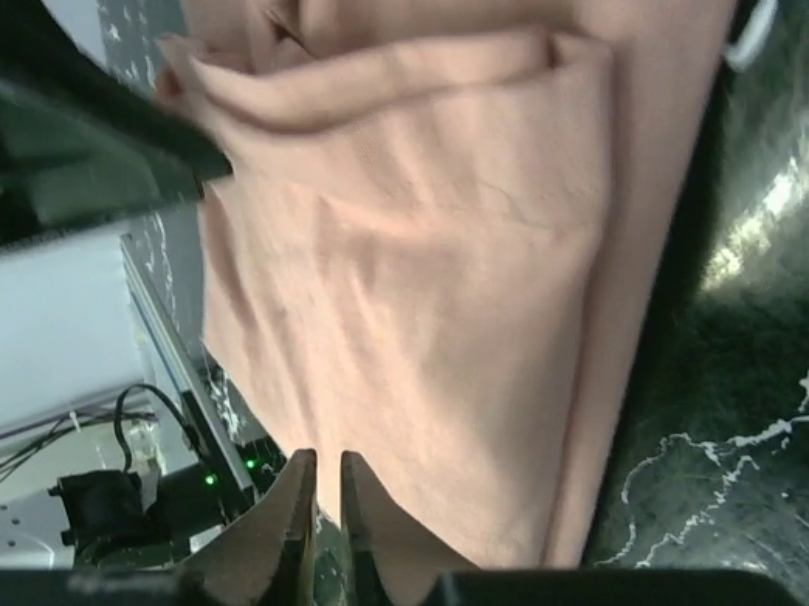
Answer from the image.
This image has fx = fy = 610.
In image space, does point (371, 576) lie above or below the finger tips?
below
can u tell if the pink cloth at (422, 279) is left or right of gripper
right
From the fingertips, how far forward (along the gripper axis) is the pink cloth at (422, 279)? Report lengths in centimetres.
3.8 centimetres
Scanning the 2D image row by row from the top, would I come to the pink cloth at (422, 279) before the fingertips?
yes
